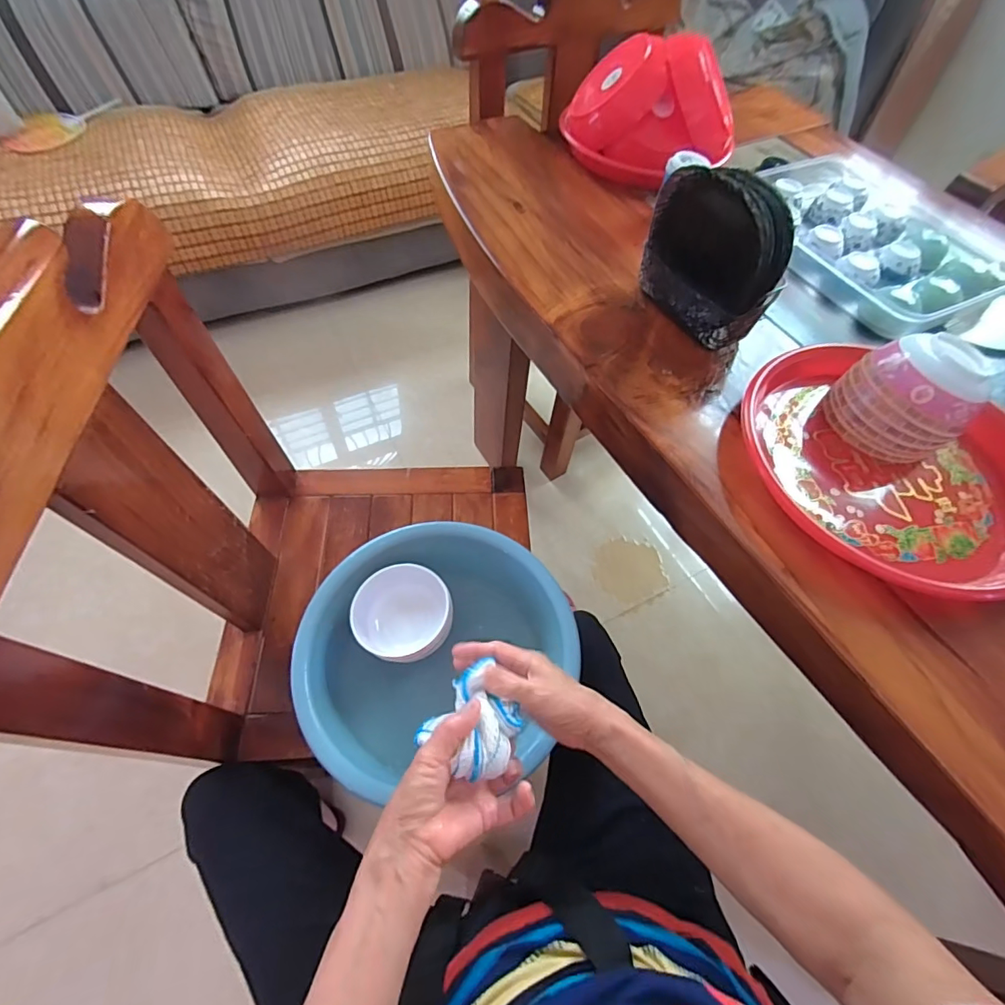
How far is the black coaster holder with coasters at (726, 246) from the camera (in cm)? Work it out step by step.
Opposite edges: (716, 167), (716, 351)
True size ≈ 20.0 cm
Size in the image = 351 − 167 = 184 px
Focal length ≈ 490 px
Depth = focal length × true size / size in the image = 490 × 20.0 / 184 = 53.3 cm
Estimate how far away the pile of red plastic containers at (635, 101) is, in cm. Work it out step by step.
Opposite edges: (558, 122), (733, 122)
True size ≈ 26.6 cm
Size in the image = 733 − 558 = 175 px
Depth = focal length × true size / size in the image = 490 × 26.6 / 175 = 74.5 cm
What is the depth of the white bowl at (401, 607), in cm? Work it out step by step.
Opposite edges: (349, 613), (452, 613)
True size ≈ 12.5 cm
Size in the image = 452 − 349 = 103 px
Depth = focal length × true size / size in the image = 490 × 12.5 / 103 = 59.5 cm
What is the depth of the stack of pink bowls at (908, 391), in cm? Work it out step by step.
Opposite edges: (856, 450), (964, 341)
True size ≈ 15.0 cm
Size in the image = √((964 − 856)² + (450 − 341)²) = 153 px
Depth = focal length × true size / size in the image = 490 × 15.0 / 153 = 48.0 cm
